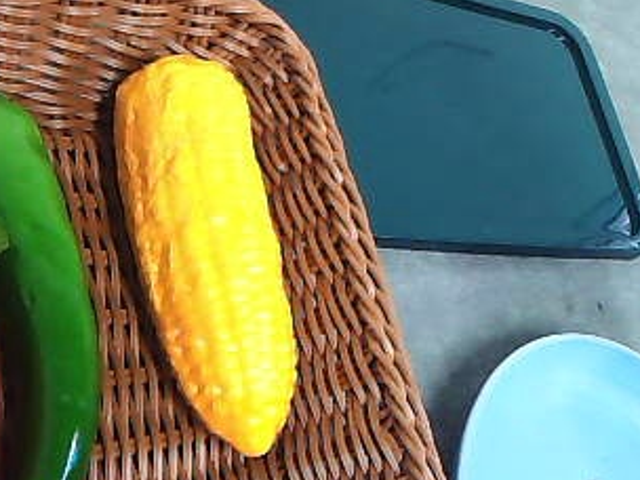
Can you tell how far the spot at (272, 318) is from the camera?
31.1 cm
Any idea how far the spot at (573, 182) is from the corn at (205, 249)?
28.5 cm
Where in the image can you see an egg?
I can't see the egg here.
